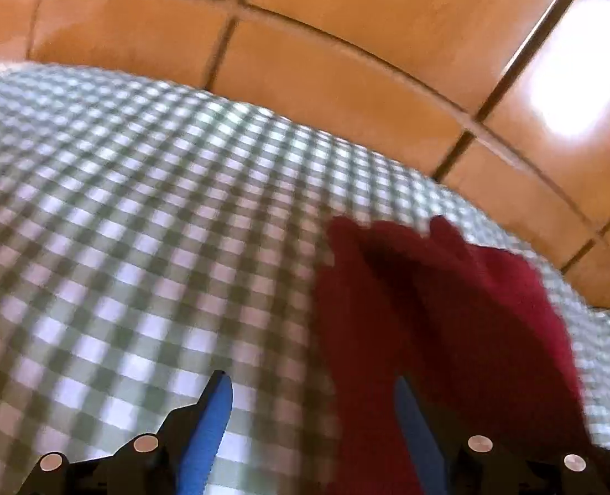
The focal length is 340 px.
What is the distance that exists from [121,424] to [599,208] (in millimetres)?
760

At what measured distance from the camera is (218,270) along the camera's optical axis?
22.2 centimetres

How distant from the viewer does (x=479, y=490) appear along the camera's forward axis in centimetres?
5.2

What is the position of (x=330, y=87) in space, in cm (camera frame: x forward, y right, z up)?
(43.4, 3.4, 22.2)

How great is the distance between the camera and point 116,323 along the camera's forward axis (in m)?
0.165

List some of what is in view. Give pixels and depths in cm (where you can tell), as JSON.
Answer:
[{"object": "red garment", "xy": [426, 345]}, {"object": "checked bedspread", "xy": [92, 233], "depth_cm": 19.8}]

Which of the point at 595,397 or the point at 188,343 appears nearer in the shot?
the point at 188,343

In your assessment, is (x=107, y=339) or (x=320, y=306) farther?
(x=320, y=306)

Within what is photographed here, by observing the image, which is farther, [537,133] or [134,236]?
[537,133]

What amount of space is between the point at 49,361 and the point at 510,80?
579 mm

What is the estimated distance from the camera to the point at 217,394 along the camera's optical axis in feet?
0.318

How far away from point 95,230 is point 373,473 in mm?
223

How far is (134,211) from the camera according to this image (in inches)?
8.97

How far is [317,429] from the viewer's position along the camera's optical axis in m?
0.170

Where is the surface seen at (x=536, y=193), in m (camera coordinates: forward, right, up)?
(0.489, 0.396, 0.108)

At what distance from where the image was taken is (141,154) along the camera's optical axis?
27.6cm

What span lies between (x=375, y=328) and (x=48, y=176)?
0.273 metres

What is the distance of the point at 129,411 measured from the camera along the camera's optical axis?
5.33 inches
